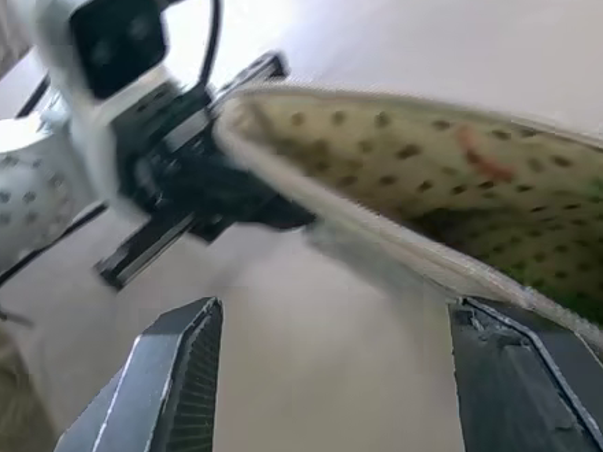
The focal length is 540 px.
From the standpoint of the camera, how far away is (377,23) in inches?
14.28

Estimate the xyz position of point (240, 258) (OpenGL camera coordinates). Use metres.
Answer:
(-0.033, -0.018, -0.290)

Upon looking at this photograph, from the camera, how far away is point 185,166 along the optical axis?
0.217 m

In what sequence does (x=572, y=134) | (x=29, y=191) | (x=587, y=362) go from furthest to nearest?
1. (x=29, y=191)
2. (x=572, y=134)
3. (x=587, y=362)

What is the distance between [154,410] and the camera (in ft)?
0.208

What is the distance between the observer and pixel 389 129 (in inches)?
5.29

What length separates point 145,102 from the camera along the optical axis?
8.98 inches

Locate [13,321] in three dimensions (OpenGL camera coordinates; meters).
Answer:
(-0.194, -0.064, -0.352)

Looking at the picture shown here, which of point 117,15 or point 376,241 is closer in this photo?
point 376,241

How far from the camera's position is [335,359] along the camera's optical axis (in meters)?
0.232

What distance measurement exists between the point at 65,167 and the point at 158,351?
0.239m

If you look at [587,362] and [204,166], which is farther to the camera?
[204,166]

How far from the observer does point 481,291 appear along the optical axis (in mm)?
97

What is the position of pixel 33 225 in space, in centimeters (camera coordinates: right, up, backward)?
(-14.4, 0.0, -28.6)

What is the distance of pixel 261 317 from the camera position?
0.263m

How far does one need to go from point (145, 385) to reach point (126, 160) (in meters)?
0.177

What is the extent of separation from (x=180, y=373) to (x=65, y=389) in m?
0.264

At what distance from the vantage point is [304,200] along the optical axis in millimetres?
133

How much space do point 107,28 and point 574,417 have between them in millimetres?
198

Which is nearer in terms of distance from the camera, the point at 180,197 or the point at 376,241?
the point at 376,241

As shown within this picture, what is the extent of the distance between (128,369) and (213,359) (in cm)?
1.8

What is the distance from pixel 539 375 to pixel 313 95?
0.304 feet

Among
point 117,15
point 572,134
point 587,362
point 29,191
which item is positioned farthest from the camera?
point 29,191
